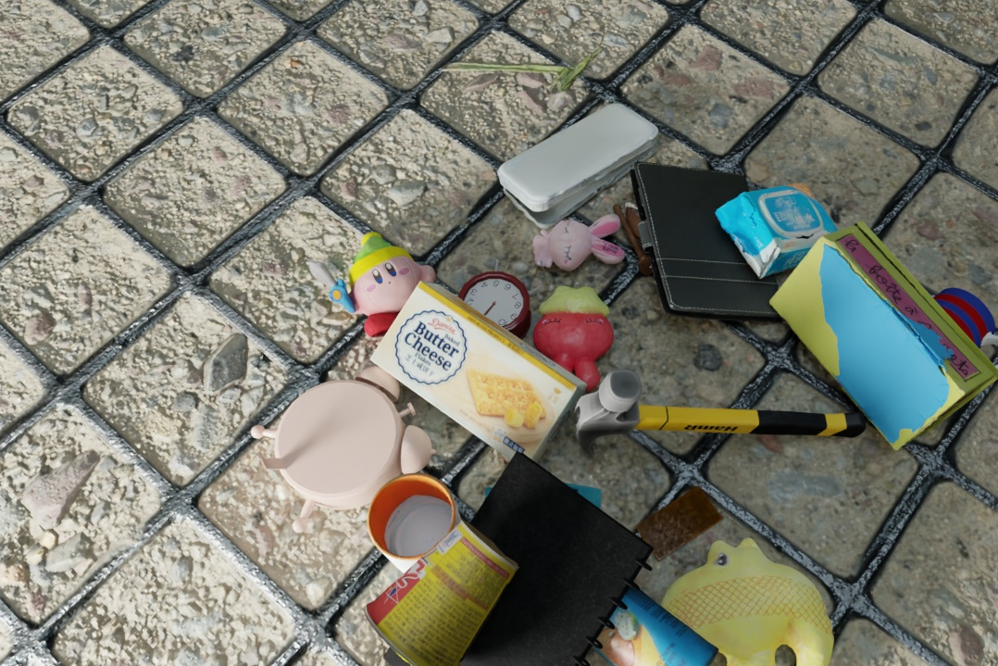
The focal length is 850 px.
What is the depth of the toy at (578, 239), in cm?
101.4
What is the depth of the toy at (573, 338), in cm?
95.7
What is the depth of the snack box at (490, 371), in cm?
90.4
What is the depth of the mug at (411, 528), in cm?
83.1
